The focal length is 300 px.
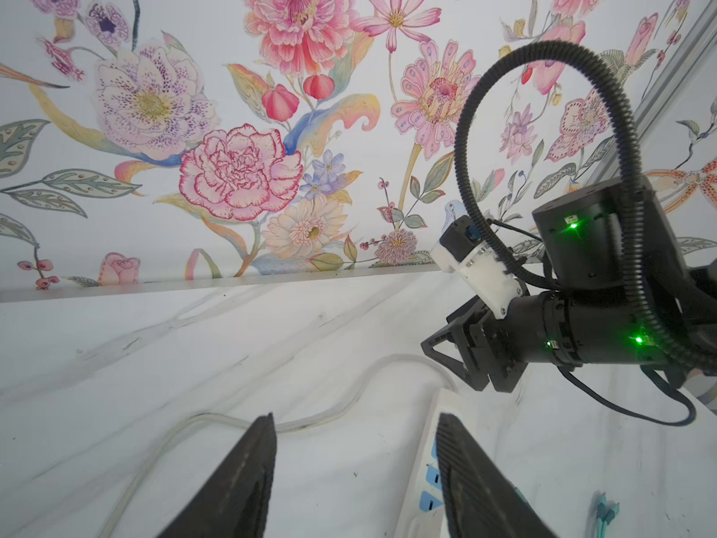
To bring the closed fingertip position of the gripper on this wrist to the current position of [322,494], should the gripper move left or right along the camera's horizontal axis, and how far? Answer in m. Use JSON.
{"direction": "left", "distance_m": 0.034}

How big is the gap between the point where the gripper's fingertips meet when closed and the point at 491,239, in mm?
186

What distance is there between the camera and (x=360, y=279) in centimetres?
54.5

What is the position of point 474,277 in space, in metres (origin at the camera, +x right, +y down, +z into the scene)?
(0.104, 0.007, 0.273)

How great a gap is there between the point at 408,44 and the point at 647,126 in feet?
1.89

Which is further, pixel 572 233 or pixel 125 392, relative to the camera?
pixel 125 392

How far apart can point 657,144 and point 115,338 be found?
3.215ft

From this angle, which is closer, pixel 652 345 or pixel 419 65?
pixel 652 345

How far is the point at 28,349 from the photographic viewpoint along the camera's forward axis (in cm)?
32.9

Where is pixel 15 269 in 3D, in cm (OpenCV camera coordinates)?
(-43.1, 0.0, 37.8)

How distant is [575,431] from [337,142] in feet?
1.63

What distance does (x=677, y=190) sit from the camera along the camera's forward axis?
0.58m

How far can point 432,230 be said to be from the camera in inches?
23.83

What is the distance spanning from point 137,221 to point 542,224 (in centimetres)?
45.9

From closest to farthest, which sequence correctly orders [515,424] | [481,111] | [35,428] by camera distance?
[35,428]
[515,424]
[481,111]

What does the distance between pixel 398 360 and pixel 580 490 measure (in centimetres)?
24.7

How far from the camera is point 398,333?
0.47m

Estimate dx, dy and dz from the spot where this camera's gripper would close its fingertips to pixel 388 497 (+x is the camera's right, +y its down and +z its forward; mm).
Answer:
(30, 165, 211)

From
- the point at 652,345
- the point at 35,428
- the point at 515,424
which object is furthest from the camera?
the point at 515,424

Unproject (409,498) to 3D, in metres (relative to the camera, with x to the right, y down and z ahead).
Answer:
(0.051, 0.214, 0.307)

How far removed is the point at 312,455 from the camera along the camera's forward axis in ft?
1.04

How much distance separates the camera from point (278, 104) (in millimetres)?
372

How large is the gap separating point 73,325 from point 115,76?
269mm

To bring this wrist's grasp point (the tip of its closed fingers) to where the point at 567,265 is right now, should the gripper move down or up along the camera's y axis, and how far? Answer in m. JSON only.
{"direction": "up", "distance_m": 0.051}

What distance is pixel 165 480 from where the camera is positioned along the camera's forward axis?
0.28 m

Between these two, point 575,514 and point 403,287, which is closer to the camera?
point 575,514

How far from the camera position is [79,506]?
0.823 ft
